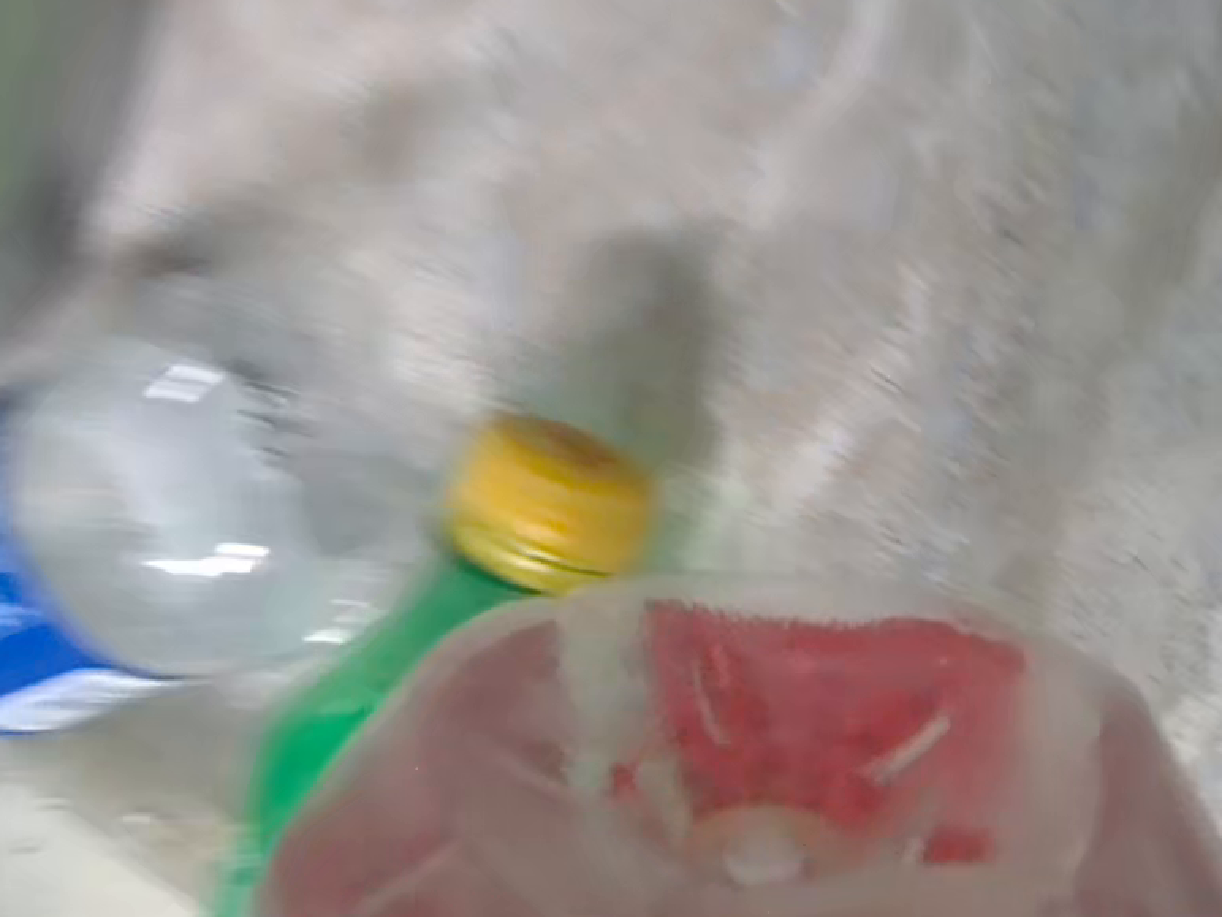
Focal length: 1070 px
Q: If the yellow cap at pixel (545, 499) and the bottle at pixel (143, 526) were each laid flat in a case, which would need the longer case, the yellow cap at pixel (545, 499) or the bottle at pixel (143, 526)?
A: the bottle
Q: Rotate the picture 90 degrees clockwise. Does the bottle at pixel (143, 526) end up below or above the yellow cap at pixel (545, 499)?
A: above
Q: Which side of the yellow cap at pixel (545, 499), left or right from the camera's view, can a gripper come in from sideways with no risk of bumping the bottle at pixel (143, 526)?
A: right
